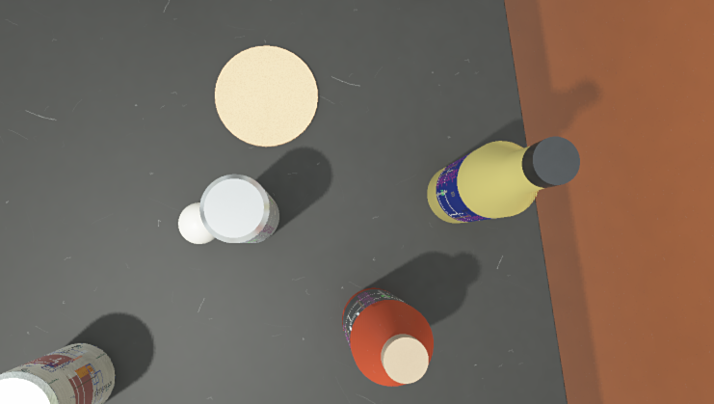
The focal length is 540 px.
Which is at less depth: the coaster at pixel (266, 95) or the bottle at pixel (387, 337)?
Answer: The bottle
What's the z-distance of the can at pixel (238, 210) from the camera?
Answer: About 16.0 inches
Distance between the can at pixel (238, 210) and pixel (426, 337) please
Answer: About 6.7 inches
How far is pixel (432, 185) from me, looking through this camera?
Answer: About 21.1 inches
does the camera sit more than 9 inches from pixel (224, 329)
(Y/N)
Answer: Y
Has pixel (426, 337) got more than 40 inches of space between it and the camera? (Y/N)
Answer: N
